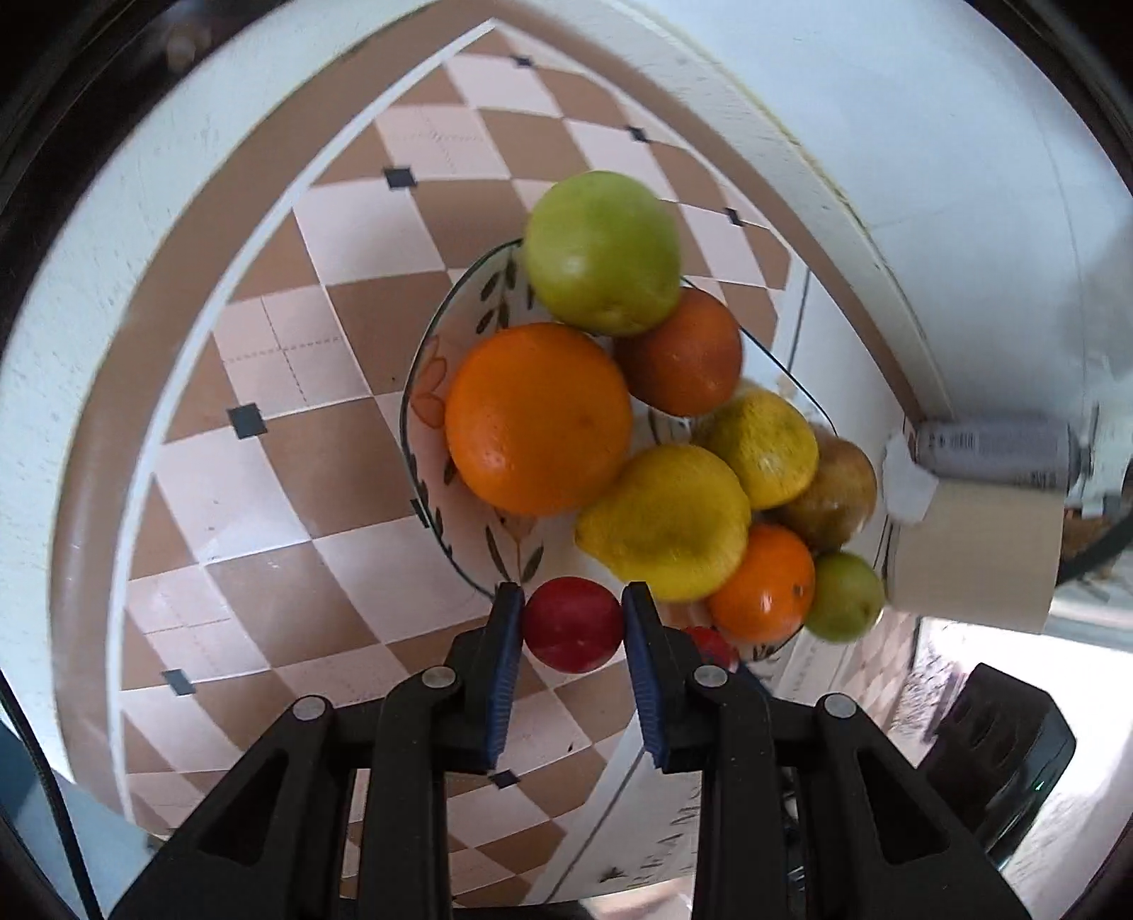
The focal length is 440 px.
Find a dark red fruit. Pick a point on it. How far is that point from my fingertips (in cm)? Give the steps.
Where the fingertips would meet: pixel (569, 593), depth ≈ 13.1 cm
Dark red fruit: pixel (572, 624), depth ≈ 11.2 cm
Forward = object depth - fingertip depth = 11.2 - 13.1 = -1.9 cm
Right of the fingertips ≈ 0.1 cm
Down from the fingertips ≈ 0.4 cm
Total distance = √(forward² + right² + down²) = √((-1.9)² + 0.1² + 0.4²) = 1.9 cm
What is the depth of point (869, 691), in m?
0.38
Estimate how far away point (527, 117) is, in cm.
17.7
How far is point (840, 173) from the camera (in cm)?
22.1
